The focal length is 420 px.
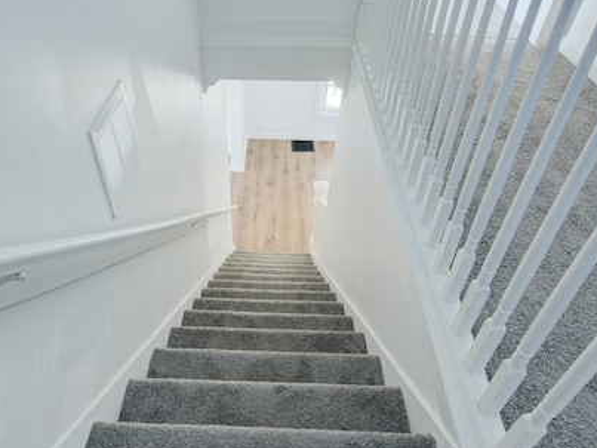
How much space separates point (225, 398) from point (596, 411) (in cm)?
102

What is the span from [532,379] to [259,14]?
282cm

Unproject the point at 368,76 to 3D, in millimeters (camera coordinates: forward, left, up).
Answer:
(2457, -394, 861)

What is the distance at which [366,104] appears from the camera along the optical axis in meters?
2.38

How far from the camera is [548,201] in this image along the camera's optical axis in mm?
1735

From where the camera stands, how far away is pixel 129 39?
57.8 inches

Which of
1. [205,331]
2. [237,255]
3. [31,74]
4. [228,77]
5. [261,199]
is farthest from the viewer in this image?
[261,199]

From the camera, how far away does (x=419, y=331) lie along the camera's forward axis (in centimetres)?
134

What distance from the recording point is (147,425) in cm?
125

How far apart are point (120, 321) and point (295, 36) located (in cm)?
251

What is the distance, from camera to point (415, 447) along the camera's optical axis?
122 centimetres

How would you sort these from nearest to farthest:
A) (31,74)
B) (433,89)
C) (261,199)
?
(31,74), (433,89), (261,199)

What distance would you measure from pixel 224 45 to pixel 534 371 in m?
2.90

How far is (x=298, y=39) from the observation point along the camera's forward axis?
10.3ft

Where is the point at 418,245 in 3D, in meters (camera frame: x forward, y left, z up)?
(1.39, -0.37, -0.06)

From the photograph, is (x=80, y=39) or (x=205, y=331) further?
(x=205, y=331)

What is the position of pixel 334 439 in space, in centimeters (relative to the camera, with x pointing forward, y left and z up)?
(122, -9, -60)

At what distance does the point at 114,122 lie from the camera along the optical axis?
4.33 ft

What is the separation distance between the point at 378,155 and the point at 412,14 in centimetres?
62

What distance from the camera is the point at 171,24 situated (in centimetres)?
215

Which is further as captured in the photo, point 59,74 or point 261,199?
point 261,199

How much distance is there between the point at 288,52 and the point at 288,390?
261cm
